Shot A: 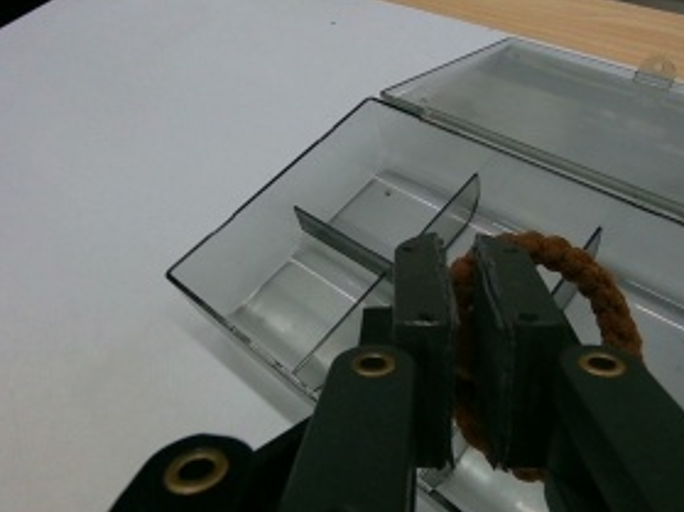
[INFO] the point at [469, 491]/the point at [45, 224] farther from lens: The point at [45, 224].
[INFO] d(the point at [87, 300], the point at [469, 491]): 20.3 centimetres.
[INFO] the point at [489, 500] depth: 17.5 centimetres.
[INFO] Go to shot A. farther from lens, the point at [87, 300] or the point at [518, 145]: The point at [87, 300].
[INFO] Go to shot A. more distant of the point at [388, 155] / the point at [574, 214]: The point at [388, 155].
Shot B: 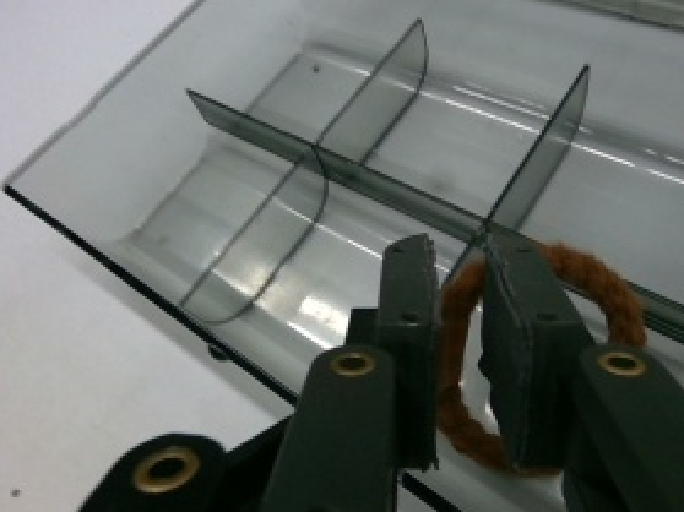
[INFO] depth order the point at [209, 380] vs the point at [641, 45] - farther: The point at [209, 380].
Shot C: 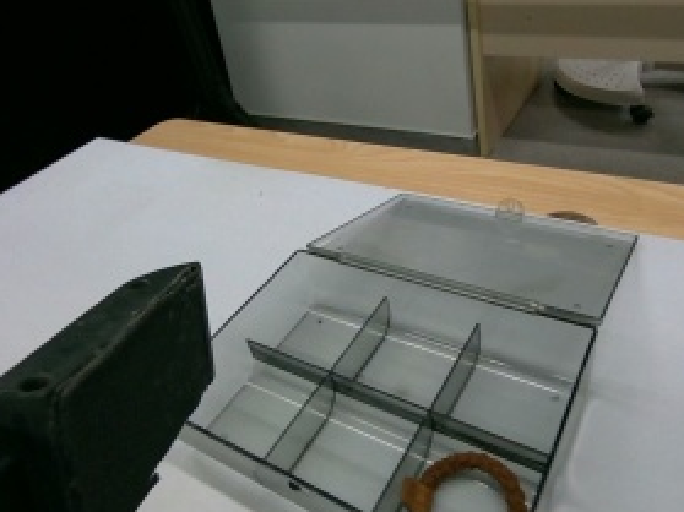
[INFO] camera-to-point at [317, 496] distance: 21.5 centimetres.
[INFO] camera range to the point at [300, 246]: 41.5 centimetres.
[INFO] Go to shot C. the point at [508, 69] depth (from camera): 158.1 centimetres.
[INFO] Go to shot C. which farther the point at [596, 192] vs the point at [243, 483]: The point at [596, 192].
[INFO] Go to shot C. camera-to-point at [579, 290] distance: 27.6 centimetres.
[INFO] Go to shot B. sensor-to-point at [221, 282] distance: 16.7 centimetres.
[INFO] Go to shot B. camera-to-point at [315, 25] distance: 21.3 centimetres.
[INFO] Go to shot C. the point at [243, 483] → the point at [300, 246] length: 18.6 centimetres.
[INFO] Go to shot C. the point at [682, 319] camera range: 28.0 centimetres.
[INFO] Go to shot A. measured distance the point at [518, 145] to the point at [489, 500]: 13.4 centimetres.
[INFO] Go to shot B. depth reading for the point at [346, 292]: 16.1 centimetres.
